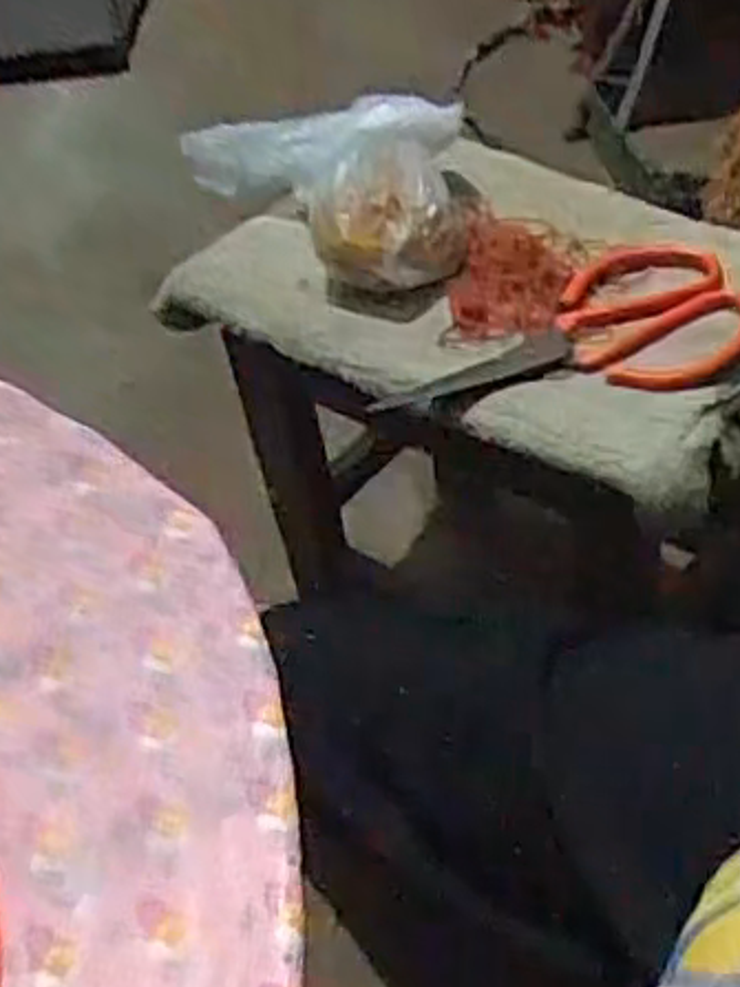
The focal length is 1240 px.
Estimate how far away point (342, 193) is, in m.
0.686
